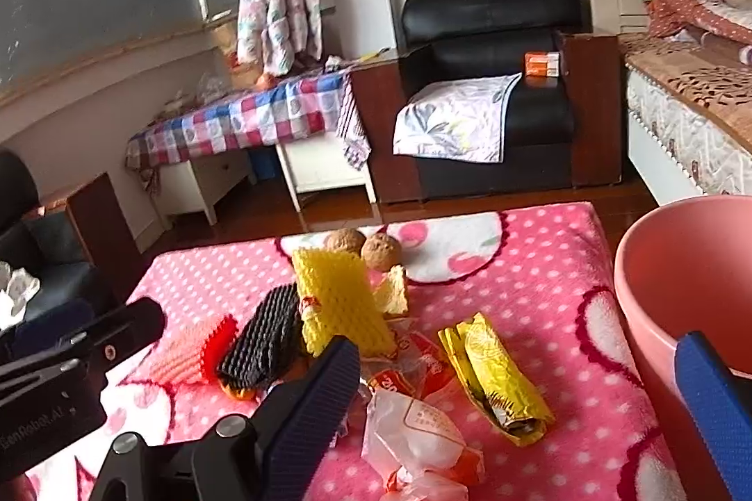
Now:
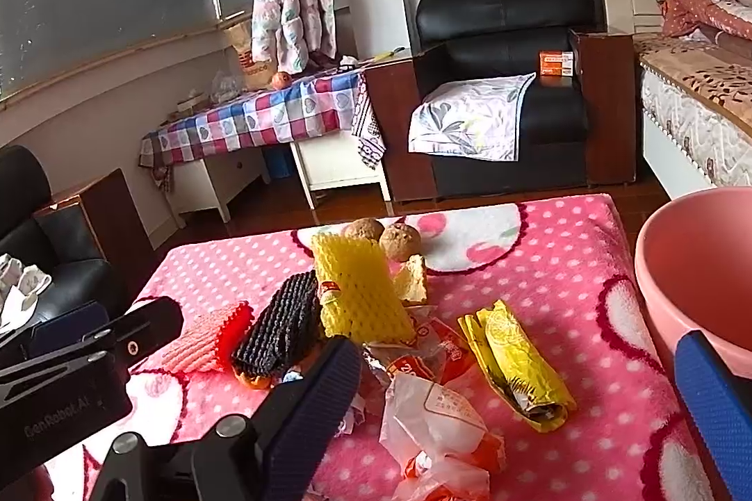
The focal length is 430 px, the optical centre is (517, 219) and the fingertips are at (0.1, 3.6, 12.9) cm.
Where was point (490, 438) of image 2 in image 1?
[469, 453]
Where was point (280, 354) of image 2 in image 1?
[263, 368]
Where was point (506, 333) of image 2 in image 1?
[485, 347]
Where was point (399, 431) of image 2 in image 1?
[380, 447]
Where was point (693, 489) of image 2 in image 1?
out of view
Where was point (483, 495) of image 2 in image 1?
out of view
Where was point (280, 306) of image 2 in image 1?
[263, 319]
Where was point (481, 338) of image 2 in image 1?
[461, 351]
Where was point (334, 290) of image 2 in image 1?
[315, 305]
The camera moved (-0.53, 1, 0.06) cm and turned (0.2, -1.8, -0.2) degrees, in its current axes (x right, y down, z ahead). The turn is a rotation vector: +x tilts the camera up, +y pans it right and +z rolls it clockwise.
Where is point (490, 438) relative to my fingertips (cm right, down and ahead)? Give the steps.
Match in image 1: (469, 453)
Lens distortion: too large to triangulate
Depth by eye ≈ 17.8 cm
Right of the camera ≈ -1.2 cm
Down from the camera ≈ 10.1 cm
From the fingertips = (right, down, depth) - fingertips = (-1.2, 10.1, 17.8) - (0.1, 3.6, 12.9) = (-1.3, 6.5, 4.9) cm
Would the fingertips close on that exact spot? no
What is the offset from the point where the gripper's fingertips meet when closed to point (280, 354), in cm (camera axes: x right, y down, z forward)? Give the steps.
Match in image 1: (263, 368)
Lens distortion: too large to triangulate
Depth by eye ≈ 21.3 cm
Right of the camera ≈ -13.8 cm
Down from the camera ≈ 7.8 cm
From the fingertips = (right, down, depth) - fingertips = (-13.8, 7.8, 21.3) - (0.1, 3.6, 12.9) = (-13.9, 4.2, 8.4) cm
Would the fingertips close on that exact spot? no
